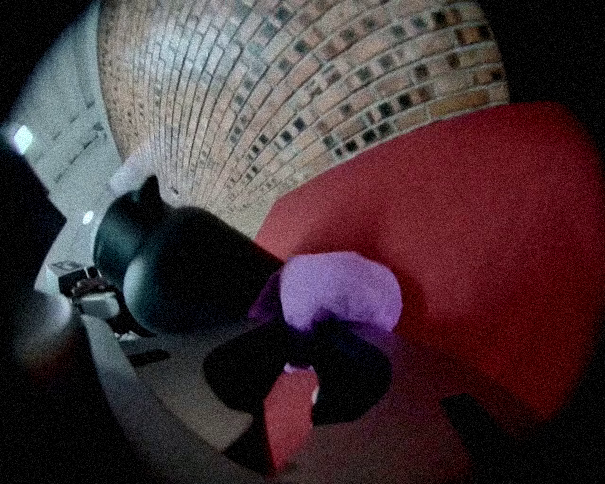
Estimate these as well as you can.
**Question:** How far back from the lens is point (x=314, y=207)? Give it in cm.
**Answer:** 29.1 cm.

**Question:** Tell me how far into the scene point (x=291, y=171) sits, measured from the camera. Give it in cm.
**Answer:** 66.9 cm.

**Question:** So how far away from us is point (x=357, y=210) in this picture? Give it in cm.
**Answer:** 20.0 cm.

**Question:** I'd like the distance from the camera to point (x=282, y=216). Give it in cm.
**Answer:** 38.5 cm.

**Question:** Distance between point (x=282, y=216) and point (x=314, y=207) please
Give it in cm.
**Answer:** 12.3 cm.

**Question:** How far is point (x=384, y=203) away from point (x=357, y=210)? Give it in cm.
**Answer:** 4.0 cm.

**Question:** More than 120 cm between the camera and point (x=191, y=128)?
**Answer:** No.

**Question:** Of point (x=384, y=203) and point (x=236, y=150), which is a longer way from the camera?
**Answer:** Point (x=236, y=150).

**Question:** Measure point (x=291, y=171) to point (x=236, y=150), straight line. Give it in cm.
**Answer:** 31.4 cm.

